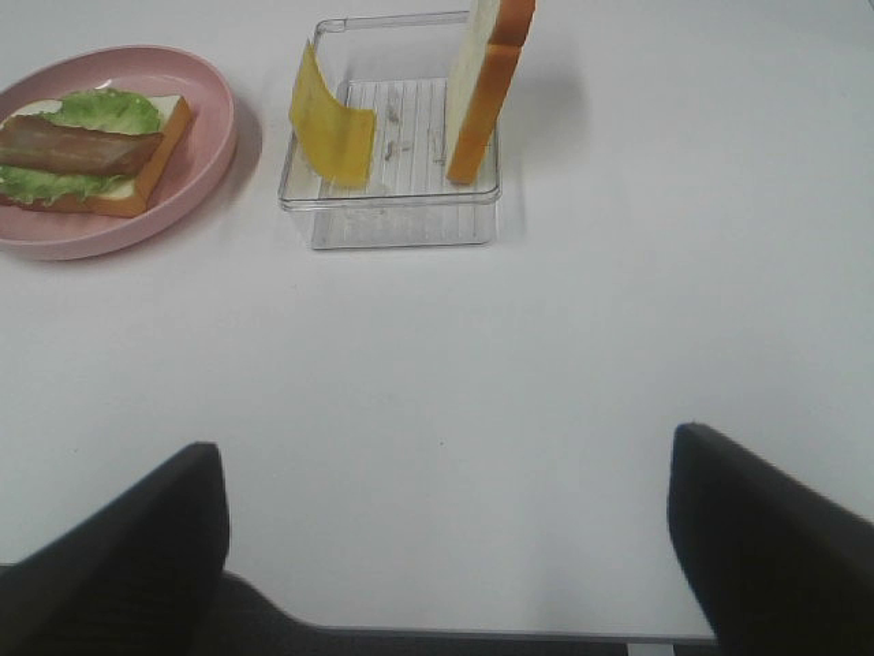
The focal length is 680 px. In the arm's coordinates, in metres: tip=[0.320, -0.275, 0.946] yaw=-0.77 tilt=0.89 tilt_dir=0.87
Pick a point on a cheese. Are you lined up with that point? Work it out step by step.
Cheese: pixel (333, 129)
Spot straight below the gripper: (468, 616)
Error right in the image ≈ -0.086 m
Error up in the image ≈ 0.323 m
Image right, in the arm's axes = (cos(yaw), sin(yaw)) = (cos(-0.77), sin(-0.77)) = (0.718, -0.696)
Image up, in the arm's axes = (-sin(yaw), cos(yaw)) = (0.696, 0.718)
Move = error right * image right + error up * image up = -0.086 * (0.718, -0.696) + 0.323 * (0.696, 0.718) = (0.163, 0.292) m
Target = tip + move = (0.320, -0.275) + (0.163, 0.292) = (0.483, 0.017) m
Distance to move = sqrt(0.163^2 + 0.292^2) = 0.334 m
Lined up (within 0.02 m)? 0.334 >= 0.02, so no
